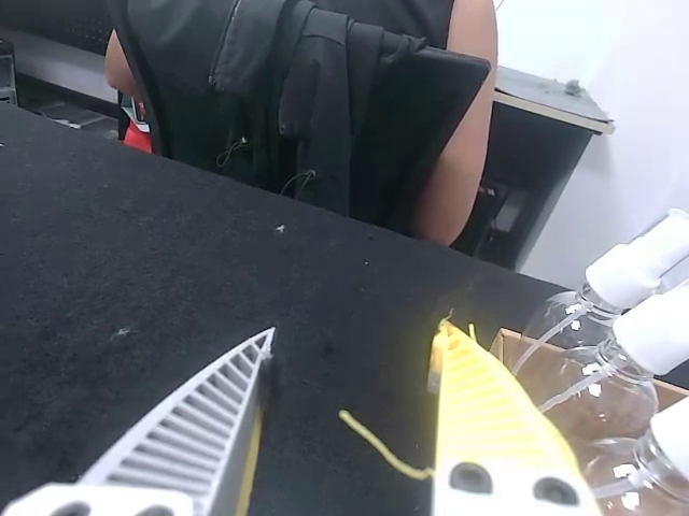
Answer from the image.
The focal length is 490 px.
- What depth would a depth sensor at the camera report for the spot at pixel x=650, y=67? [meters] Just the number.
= 1.43
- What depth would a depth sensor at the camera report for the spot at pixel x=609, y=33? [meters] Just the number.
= 1.48
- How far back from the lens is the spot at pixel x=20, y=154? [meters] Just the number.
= 0.42
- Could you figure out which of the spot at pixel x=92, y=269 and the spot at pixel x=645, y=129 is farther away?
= spot at pixel x=645, y=129
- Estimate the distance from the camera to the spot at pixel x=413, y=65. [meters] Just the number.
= 0.51
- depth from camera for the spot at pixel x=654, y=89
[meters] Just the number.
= 1.43
